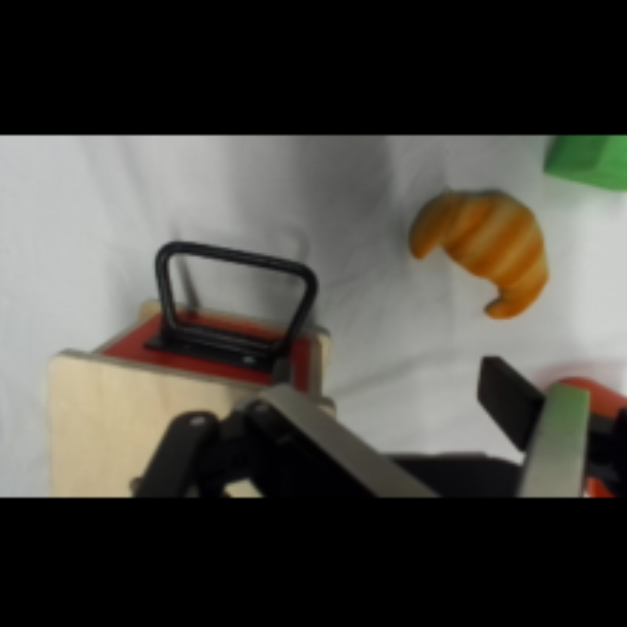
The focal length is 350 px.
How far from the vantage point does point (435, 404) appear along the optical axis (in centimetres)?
29.5

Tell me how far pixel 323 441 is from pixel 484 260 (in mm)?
206

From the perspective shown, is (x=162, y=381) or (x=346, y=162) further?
(x=346, y=162)

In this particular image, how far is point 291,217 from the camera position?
9.89 inches

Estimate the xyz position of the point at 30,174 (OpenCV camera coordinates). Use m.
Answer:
(-0.195, -0.096, 0.244)

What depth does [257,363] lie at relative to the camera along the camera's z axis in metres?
0.215

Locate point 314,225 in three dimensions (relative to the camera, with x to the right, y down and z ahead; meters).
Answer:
(0.001, -0.064, 0.253)

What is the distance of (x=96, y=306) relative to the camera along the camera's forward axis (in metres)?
0.273

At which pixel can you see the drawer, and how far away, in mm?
(211,343), 223 mm

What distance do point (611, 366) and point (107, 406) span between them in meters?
0.369

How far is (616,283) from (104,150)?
1.256 feet

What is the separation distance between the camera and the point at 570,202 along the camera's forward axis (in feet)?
0.807

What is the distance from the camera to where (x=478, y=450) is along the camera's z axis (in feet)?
1.008

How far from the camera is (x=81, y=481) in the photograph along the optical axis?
0.667ft

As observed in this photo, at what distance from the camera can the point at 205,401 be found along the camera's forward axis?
7.32 inches

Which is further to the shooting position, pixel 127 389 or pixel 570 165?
pixel 570 165

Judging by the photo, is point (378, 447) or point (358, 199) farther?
point (378, 447)

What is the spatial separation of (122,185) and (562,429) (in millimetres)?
280
